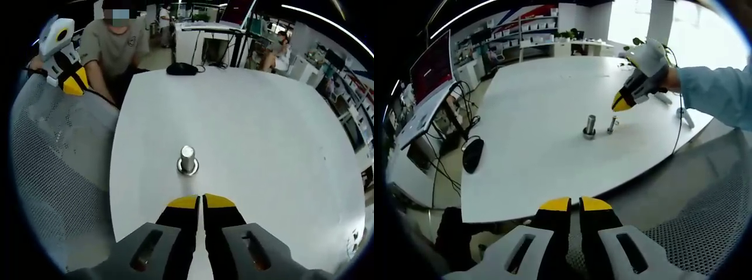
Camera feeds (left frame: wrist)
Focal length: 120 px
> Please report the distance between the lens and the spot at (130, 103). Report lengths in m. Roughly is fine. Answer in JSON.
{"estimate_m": 0.31}
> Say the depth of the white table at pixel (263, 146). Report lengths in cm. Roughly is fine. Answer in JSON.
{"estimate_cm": 25}
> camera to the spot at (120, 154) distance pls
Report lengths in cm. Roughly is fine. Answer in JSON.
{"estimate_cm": 23}
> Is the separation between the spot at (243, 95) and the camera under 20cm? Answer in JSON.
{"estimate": false}
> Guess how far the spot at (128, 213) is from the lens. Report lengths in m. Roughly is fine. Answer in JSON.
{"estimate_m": 0.17}
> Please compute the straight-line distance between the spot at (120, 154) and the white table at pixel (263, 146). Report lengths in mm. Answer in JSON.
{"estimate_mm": 316}
